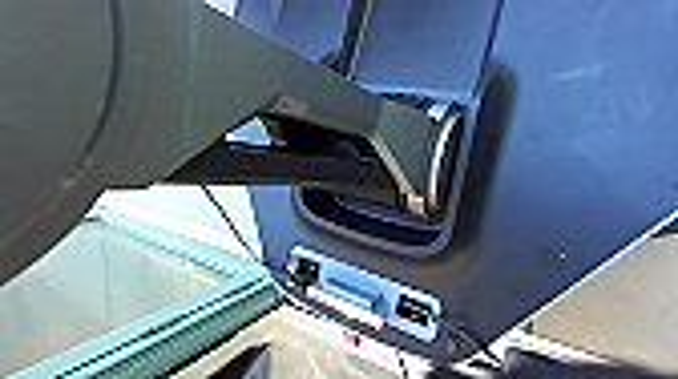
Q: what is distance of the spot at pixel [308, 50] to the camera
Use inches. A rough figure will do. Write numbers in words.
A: twenty-one inches
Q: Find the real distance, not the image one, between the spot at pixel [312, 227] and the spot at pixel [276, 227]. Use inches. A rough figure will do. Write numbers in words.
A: three inches
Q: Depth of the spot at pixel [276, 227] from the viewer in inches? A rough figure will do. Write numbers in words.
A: twenty-two inches
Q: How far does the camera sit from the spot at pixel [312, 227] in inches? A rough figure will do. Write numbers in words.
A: twenty inches
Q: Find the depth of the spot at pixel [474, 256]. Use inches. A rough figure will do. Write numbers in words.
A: sixteen inches
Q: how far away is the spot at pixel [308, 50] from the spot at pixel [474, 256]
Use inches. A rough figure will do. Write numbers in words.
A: fourteen inches
